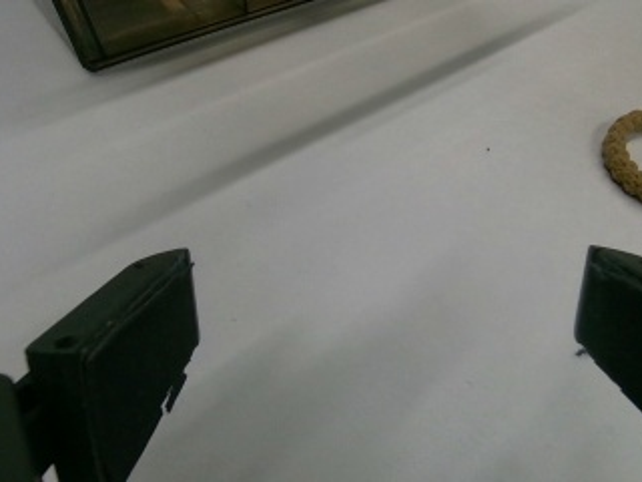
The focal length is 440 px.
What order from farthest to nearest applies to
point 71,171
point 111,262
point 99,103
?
1. point 99,103
2. point 71,171
3. point 111,262

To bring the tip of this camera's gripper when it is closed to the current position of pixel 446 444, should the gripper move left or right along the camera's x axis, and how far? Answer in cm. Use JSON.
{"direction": "right", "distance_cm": 1.9}

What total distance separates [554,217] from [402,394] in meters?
0.093

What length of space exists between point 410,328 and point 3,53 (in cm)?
21.9

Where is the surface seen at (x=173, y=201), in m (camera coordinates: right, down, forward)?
(-0.053, -0.014, 0.161)

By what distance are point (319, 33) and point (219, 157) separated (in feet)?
0.327

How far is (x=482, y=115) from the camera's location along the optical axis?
19.5 cm

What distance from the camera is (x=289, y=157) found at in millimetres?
175

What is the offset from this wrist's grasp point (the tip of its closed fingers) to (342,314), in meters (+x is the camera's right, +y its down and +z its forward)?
(-0.008, 0.016, 0.025)

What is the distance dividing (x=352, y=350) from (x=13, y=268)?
4.40 inches

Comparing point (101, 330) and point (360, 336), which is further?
point (360, 336)

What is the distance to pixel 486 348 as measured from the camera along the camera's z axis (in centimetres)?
13.2

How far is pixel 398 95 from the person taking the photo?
0.200 m

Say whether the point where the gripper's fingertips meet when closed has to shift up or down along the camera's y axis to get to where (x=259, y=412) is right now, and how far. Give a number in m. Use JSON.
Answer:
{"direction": "down", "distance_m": 0.040}

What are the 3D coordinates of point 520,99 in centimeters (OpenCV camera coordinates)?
(9.5, -6.8, 20.3)

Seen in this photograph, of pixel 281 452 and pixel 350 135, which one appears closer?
pixel 281 452

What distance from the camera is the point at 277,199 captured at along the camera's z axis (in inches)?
6.42

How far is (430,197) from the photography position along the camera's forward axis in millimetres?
166

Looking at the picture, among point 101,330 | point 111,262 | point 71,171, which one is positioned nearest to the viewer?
point 101,330

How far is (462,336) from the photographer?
13.4 centimetres

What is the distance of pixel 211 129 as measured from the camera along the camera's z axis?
0.600 ft

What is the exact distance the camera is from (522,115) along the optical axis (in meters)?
0.196

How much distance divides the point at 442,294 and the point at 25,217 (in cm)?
14.5

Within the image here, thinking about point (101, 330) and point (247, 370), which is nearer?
point (101, 330)

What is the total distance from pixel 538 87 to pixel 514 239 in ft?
0.325

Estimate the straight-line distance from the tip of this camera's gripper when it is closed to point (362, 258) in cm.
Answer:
3.7

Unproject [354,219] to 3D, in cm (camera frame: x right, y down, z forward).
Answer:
(1.2, -0.8, 15.9)
